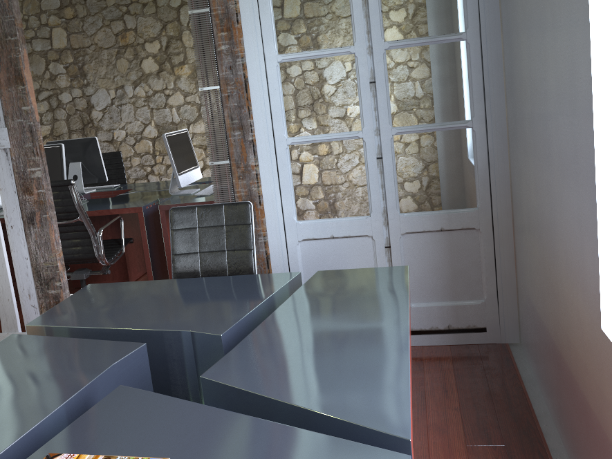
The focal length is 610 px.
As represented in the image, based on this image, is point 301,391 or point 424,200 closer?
point 301,391

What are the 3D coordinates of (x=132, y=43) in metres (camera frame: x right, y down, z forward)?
(-1.80, -1.92, 6.21)

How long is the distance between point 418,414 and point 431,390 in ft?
0.71

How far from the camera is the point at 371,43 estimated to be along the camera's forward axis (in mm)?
3026

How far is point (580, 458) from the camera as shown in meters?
2.14

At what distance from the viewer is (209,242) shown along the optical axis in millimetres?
3024

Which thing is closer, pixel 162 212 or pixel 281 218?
pixel 281 218

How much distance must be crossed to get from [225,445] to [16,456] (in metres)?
0.54

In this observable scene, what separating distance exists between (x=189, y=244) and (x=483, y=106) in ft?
5.28

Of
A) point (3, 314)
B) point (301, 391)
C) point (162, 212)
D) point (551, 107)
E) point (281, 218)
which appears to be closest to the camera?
point (301, 391)

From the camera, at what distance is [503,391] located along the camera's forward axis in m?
2.80

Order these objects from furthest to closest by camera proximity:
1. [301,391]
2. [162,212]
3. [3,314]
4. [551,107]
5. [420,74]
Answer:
[162,212]
[3,314]
[420,74]
[551,107]
[301,391]

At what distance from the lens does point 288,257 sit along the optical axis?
3.35 metres

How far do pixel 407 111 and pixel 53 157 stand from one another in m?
3.00

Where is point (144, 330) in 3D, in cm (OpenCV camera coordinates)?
(-56, 35, 218)

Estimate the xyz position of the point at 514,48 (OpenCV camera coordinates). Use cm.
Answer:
(91, -79, 263)

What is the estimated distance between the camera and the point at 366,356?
1.77 meters

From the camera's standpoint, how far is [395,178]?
10.4ft

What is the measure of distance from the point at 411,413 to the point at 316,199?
6.16ft

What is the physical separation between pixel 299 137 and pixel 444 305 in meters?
1.17

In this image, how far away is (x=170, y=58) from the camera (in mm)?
6176

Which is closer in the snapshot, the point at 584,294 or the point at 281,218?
the point at 584,294

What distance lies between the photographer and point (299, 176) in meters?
3.24
